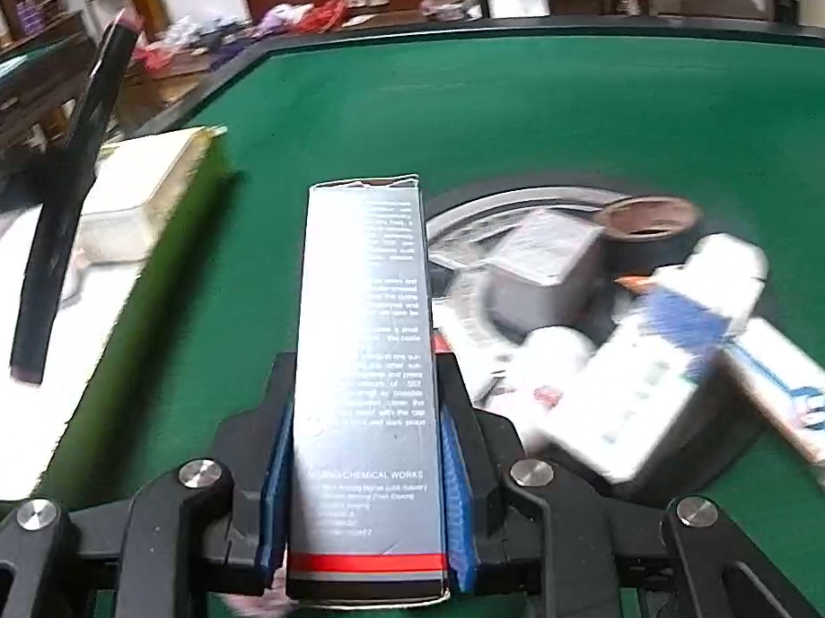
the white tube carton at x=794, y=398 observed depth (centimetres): 15.1
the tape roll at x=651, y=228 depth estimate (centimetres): 23.8
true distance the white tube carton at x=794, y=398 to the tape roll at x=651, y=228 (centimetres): 10.9
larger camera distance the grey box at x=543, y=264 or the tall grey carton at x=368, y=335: grey box
